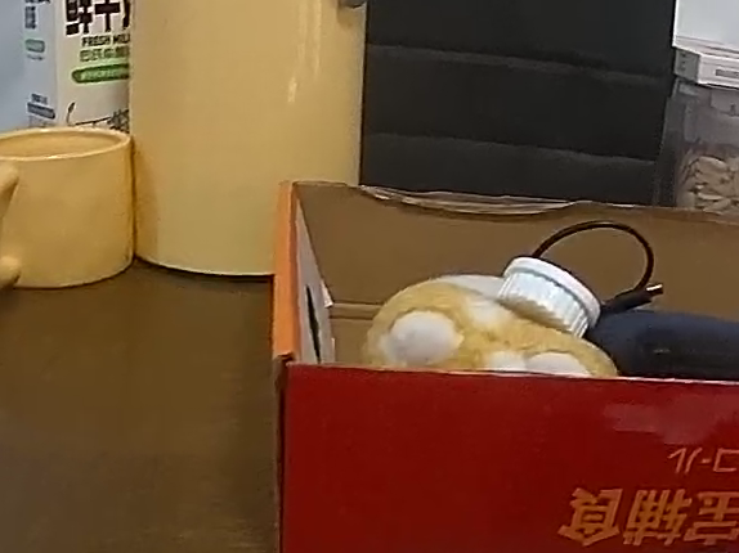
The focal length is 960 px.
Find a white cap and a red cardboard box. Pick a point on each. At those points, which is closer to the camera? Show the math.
White cap: pixel (542, 293), depth ≈ 35.3 cm
Red cardboard box: pixel (399, 467), depth ≈ 27.7 cm
Comparison: 27.7 < 35.3
Answer: red cardboard box
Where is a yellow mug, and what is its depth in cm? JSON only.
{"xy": [41, 217], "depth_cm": 50.7}
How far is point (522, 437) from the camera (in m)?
0.272
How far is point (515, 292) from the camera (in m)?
0.358
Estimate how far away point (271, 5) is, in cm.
48.7
